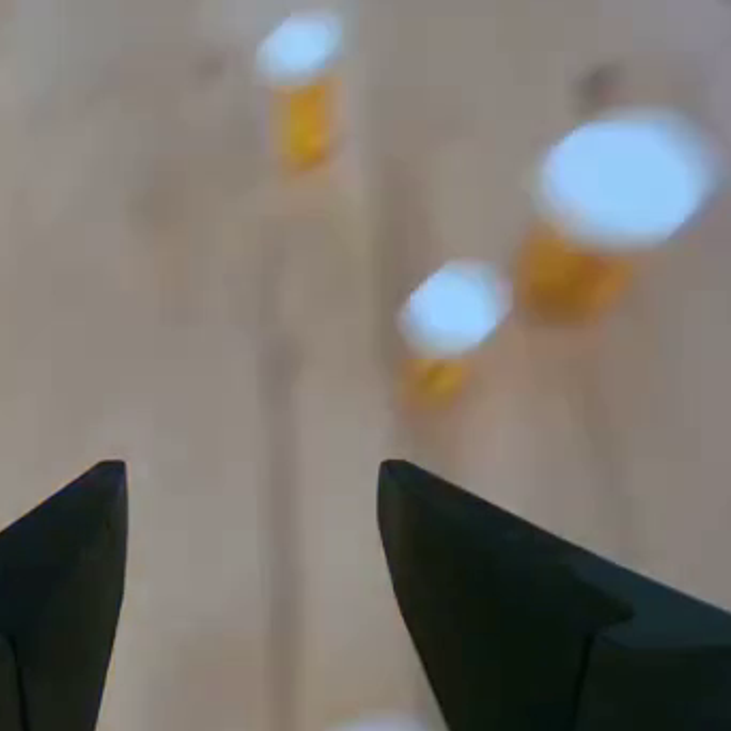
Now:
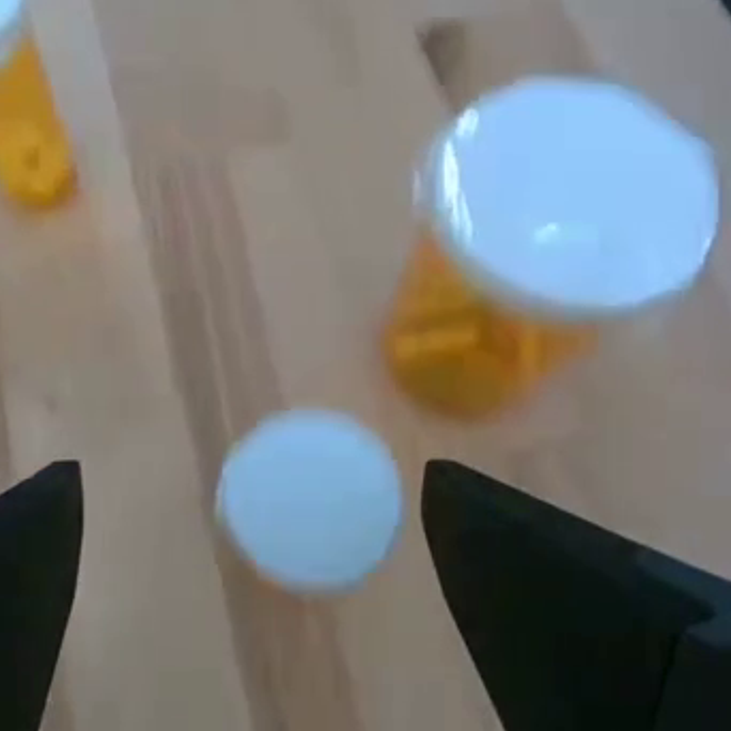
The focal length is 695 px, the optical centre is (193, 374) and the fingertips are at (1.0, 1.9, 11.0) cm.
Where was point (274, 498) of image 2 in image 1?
[428, 313]
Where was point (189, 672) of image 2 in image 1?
[358, 428]
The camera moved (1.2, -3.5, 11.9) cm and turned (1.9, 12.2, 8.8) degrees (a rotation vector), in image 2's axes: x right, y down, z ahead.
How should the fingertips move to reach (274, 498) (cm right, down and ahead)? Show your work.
Same point in image 1: (428, 313)
Lens distortion: small
Without the rotation = (428, 313) rotated by (-1.9, -12.2, -8.8) degrees = (262, 316)
Shift in y = 316 - 498 = -182 px
Pixels from centre = 316 - 374 = -58 px
Depth = (focal length * move down - pixels from centre * move ahead) / shift = (695 * (-3.5) - (-58) * 11.9) / (-182) = (-2432.5 - (-690.2)) / (-182) = -1742.3 / (-182) = 9.6 cm
Right of the camera = (x - centre x) * depth / focal length = (274 - 193) * 9.6 / 695 = 1.1 cm
Down from the camera = (y - centre y) * depth / focal length = (498 - 374) * 9.6 / 695 = 1.7 cm
Offset = (right, down, depth) - fingertips = (1.1, 1.7, 9.6) - (1.0, 1.9, 11.0) = (0.1, -0.2, -1.4) cm
Between the fingers? yes
